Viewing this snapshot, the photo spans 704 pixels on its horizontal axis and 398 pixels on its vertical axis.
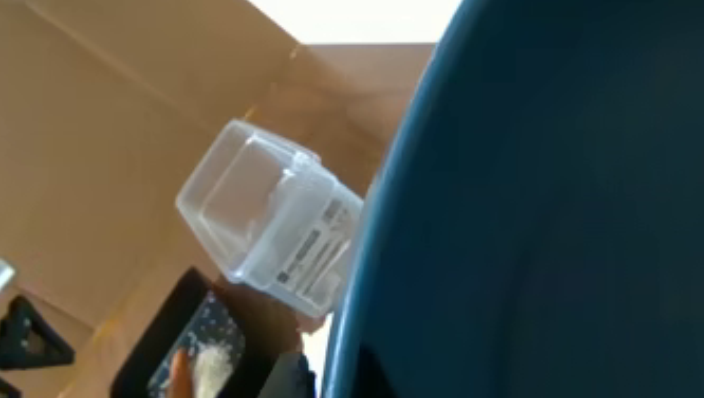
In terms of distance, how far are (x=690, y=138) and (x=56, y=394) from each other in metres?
1.22

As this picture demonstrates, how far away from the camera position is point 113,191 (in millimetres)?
1116

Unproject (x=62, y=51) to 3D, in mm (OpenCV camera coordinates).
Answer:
(-459, -233, 1045)

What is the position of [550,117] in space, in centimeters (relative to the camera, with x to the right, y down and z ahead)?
(3.5, -1.4, 12.2)

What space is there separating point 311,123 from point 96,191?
41.0cm

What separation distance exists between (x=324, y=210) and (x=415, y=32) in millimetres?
295

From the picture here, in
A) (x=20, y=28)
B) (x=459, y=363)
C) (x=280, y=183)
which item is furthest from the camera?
(x=20, y=28)

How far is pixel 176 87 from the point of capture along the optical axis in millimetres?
1127

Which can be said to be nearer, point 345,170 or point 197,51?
point 345,170

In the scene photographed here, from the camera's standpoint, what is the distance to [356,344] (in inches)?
3.14

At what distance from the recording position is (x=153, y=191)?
3.749 feet

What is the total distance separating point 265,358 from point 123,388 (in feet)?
0.96

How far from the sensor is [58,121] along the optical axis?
1062 millimetres

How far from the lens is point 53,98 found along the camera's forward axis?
105.2 centimetres

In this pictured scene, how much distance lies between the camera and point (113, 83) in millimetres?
1084

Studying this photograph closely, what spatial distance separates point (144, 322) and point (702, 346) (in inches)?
38.33

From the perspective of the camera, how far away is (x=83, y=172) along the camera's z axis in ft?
3.58

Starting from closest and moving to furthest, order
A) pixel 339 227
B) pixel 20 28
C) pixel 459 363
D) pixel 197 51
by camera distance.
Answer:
pixel 459 363 < pixel 339 227 < pixel 20 28 < pixel 197 51

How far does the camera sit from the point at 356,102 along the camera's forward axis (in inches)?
33.87

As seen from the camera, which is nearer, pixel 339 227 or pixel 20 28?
pixel 339 227

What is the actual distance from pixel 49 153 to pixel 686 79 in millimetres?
1082

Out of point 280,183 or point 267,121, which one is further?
point 267,121

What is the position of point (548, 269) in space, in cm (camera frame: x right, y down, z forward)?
(3.5, 1.3, 12.8)
